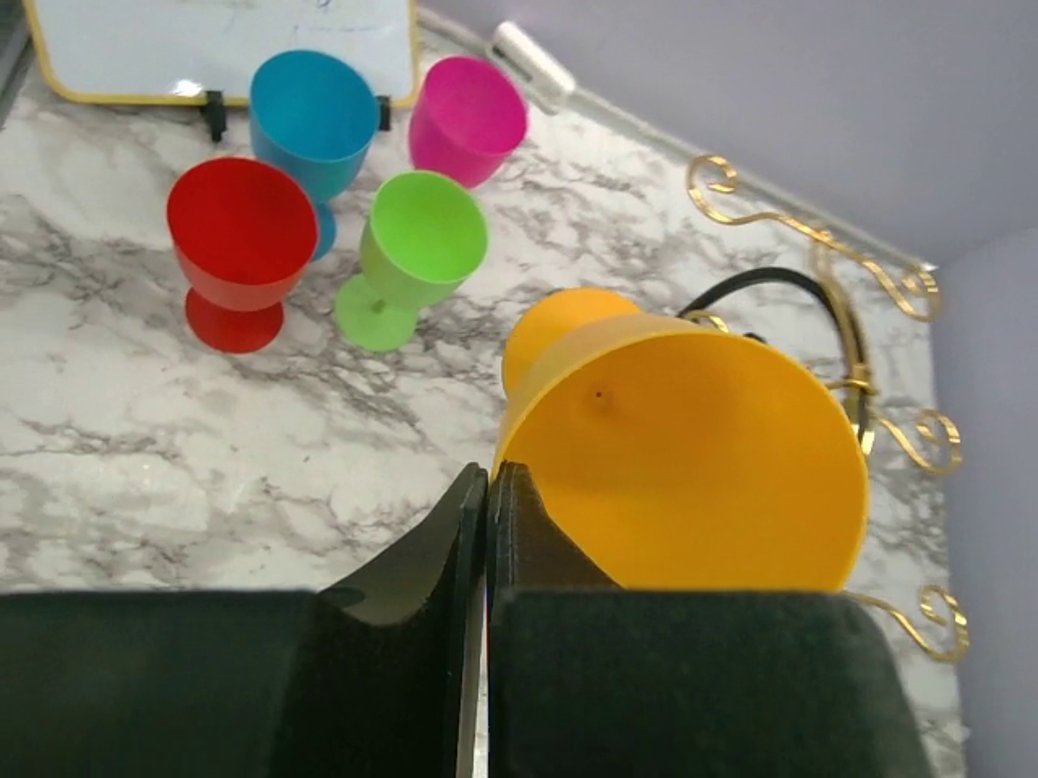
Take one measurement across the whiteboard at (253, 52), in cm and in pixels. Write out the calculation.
True size ≈ 29.8 cm
Edges: (38, 52), (417, 52)
Apparent size = 417 − 38 = 379 px
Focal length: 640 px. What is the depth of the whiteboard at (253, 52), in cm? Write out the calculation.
Distance = focal length × true size / apparent size = 640 × 29.8 / 379 = 50.3 cm
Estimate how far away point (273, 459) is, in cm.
50.8
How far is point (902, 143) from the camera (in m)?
0.773
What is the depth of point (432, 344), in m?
0.592
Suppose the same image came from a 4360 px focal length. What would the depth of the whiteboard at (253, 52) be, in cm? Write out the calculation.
Distance = focal length × true size / apparent size = 4360 × 29.8 / 379 = 342.8 cm
